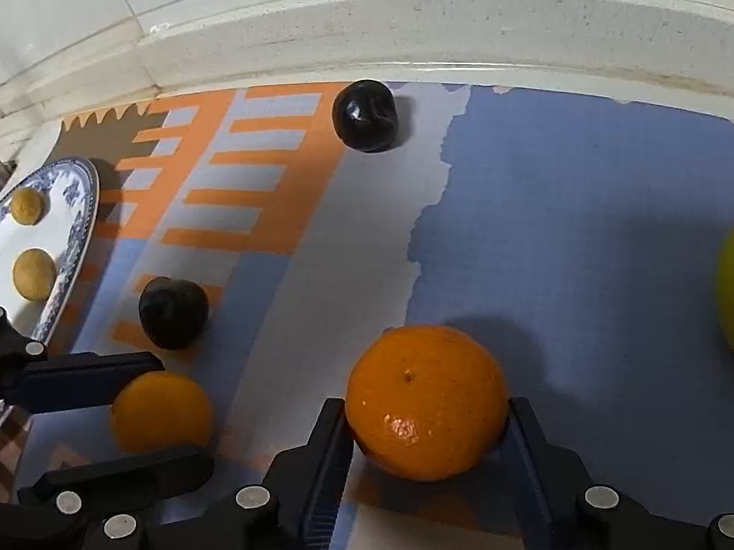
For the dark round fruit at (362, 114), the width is 27 millimetres.
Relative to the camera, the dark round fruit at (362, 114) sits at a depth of 177 millimetres.
